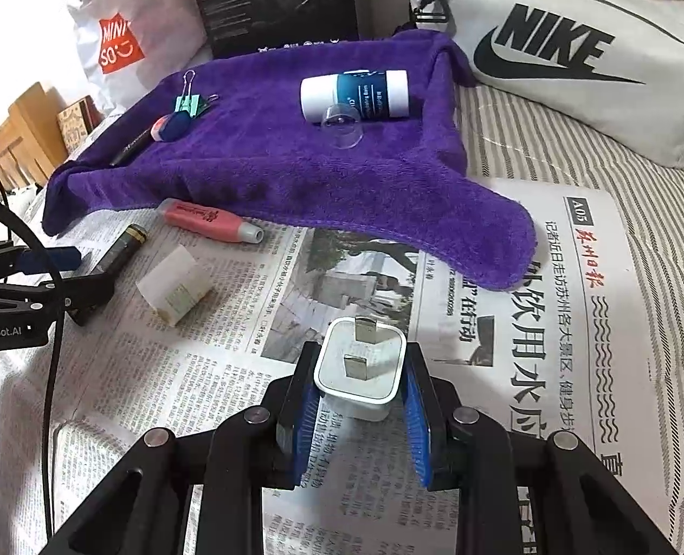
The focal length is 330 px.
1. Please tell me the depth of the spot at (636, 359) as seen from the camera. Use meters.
Roughly 0.101 meters from the viewpoint.
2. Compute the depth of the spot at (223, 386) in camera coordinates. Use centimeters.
About 13.3 centimeters from the camera.
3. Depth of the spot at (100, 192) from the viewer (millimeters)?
The depth is 215 millimeters.
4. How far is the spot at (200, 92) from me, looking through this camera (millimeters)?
Around 322 millimeters.
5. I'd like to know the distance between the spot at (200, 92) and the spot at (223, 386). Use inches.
Roughly 13.5 inches.
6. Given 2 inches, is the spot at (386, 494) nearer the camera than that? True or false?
false
